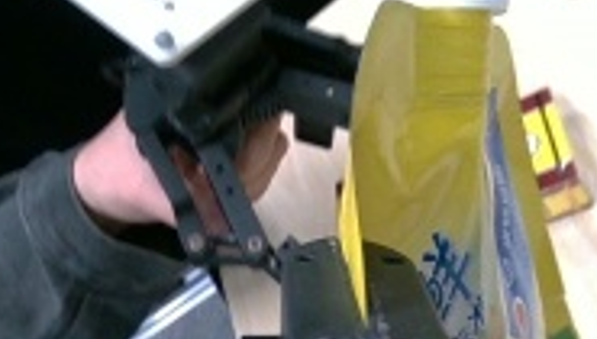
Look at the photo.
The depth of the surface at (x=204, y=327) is 1395 millimeters.
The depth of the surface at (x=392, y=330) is 86 millimeters.
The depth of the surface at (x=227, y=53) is 279 millimeters.
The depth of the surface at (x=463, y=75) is 144 millimeters.
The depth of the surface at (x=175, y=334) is 1431 millimeters.
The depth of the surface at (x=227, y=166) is 272 millimeters.
